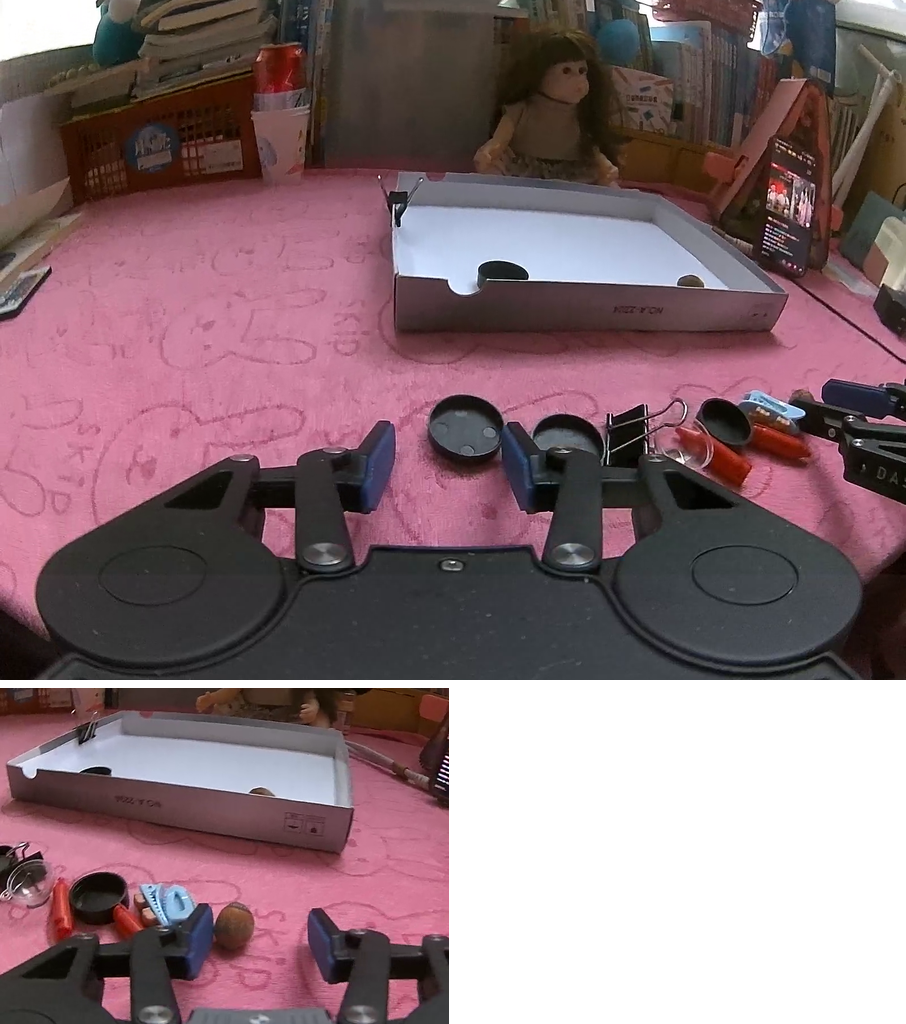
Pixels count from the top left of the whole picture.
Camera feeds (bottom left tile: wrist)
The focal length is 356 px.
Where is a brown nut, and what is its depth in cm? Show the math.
Pixel: (233, 925)
Edge pixels: (227, 951), (241, 903)
Span in the image = √((241 - 227)² + (951 - 903)²) = 50 px
True span ≈ 2.5 cm
Depth = focal length × true span / span in the image = 356 × 2.5 / 50 = 17.8 cm
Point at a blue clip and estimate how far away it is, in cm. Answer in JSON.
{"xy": [167, 900], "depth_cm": 17.3}
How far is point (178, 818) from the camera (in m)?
0.255
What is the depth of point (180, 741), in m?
0.449
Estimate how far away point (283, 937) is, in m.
0.177
